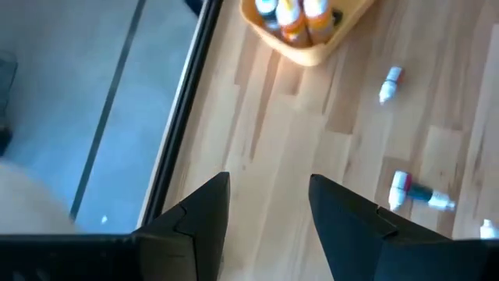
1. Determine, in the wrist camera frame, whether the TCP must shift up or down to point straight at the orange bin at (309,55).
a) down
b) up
b
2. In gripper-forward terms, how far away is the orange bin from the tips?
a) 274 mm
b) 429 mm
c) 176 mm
a
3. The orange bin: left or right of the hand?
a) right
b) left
a
